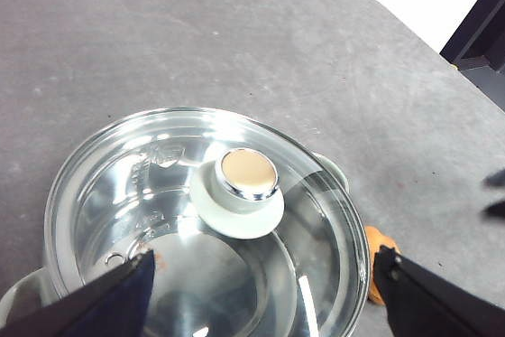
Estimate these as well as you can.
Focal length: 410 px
What's the horizontal offset of the lid at (250,315) from the tool tip in this view (inches)?
left by 0.6
Teleop question: on the wrist feed, do I drive up or down to aim at the lid at (250,315)?
down
What's the approach distance from the fingertips to the lid at (250,315) (inches)? Digits only.
7.7
